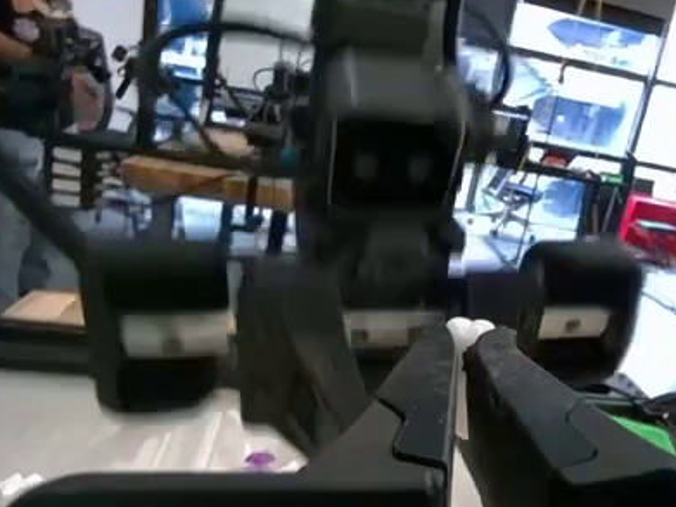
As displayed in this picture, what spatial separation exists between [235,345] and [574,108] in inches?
181.40

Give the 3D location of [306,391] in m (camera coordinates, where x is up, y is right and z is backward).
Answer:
(-0.039, -0.008, -0.161)

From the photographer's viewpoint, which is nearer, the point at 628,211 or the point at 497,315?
the point at 497,315

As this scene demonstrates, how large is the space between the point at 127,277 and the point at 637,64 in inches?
190.77

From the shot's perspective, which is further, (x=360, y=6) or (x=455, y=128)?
(x=360, y=6)

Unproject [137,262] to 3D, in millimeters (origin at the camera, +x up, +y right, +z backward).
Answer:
(-3, -57, -172)

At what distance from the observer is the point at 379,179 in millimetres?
192

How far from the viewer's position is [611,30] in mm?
4073

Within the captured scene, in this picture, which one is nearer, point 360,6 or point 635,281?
point 635,281

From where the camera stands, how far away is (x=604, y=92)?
4.166 meters

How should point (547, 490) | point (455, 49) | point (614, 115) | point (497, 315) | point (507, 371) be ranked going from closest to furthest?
point (547, 490), point (507, 371), point (497, 315), point (455, 49), point (614, 115)

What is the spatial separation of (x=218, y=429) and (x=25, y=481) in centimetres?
14.2

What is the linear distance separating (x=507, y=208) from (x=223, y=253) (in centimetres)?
462.5

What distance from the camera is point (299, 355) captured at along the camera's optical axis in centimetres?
15.8

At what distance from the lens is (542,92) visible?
4.204m

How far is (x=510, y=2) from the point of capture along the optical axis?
4083mm

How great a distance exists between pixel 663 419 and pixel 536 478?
64.8 cm

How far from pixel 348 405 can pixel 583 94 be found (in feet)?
15.259

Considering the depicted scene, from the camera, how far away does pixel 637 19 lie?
4.048m

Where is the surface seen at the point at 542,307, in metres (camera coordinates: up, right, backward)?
(-0.017, 0.067, -0.176)

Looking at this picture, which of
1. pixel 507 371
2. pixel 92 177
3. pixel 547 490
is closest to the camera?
pixel 547 490

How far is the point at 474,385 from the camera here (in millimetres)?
89

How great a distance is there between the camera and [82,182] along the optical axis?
1720mm
